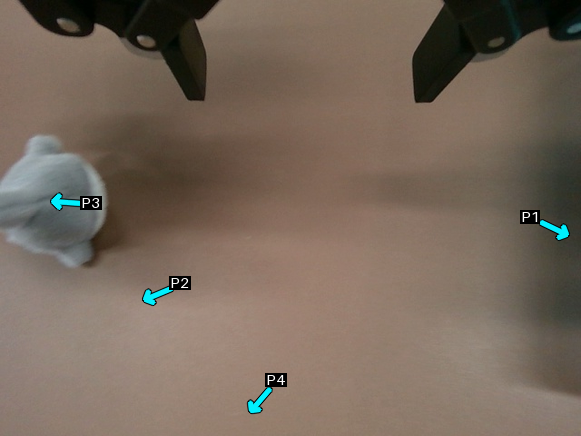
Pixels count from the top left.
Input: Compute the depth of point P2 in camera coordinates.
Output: 30.3 cm.
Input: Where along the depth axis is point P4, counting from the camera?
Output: 27.0 cm.
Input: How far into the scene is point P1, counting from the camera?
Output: 27.8 cm.
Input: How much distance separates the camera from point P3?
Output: 26.6 cm.
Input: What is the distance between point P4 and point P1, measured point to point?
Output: 28.5 cm.
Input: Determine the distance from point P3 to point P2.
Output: 10.7 cm.
